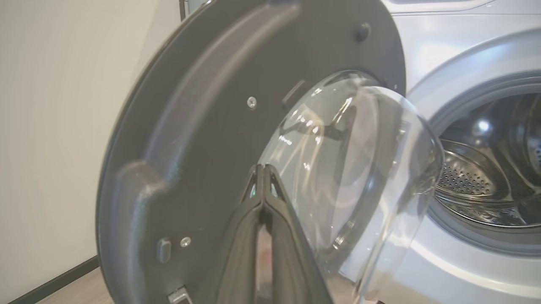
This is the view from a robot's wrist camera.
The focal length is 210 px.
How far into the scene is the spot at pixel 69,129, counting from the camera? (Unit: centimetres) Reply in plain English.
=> The spot at pixel 69,129 sits 52.6 centimetres from the camera.
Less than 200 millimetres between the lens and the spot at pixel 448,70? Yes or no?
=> no
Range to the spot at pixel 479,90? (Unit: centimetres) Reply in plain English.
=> The spot at pixel 479,90 is at a depth of 32.3 centimetres.
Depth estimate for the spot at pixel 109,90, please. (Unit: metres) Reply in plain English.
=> The spot at pixel 109,90 has a depth from the camera of 0.570 metres.
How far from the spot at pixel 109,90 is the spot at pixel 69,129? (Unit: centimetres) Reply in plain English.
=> As the crow flies, the spot at pixel 69,129 to the spot at pixel 109,90 is 14.4 centimetres.
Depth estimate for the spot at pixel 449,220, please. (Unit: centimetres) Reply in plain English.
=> Measured from the camera, the spot at pixel 449,220 is 40.6 centimetres away.
